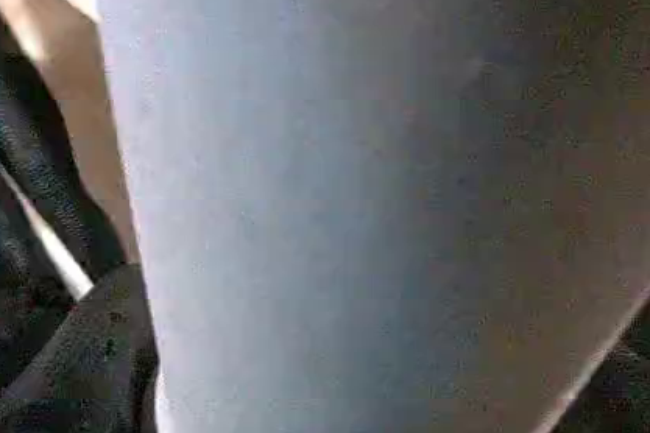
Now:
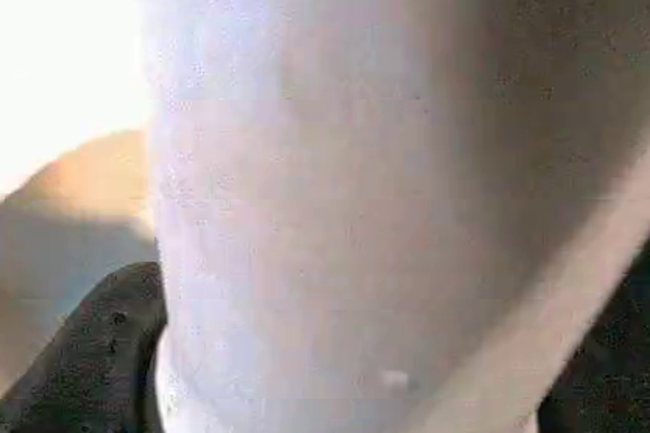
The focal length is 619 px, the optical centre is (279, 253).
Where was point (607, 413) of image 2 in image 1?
on the gripper
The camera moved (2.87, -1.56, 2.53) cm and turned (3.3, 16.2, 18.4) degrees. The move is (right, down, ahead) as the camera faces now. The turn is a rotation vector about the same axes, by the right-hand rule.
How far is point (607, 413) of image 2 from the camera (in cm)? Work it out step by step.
Same point in image 1: it moves with the camera, so can't triangulate
Depth ≈ 7.1 cm
